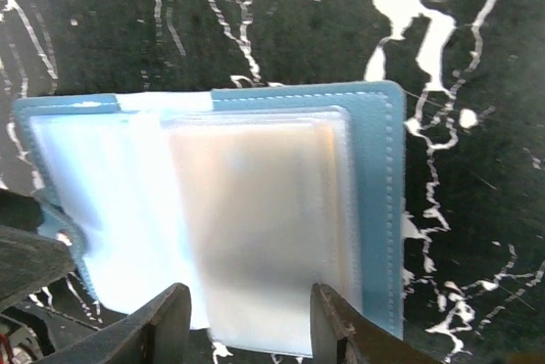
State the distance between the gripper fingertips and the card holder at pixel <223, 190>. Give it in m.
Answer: 0.036
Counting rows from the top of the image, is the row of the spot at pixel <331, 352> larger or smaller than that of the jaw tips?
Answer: larger
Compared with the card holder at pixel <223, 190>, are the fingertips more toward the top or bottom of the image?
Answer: bottom
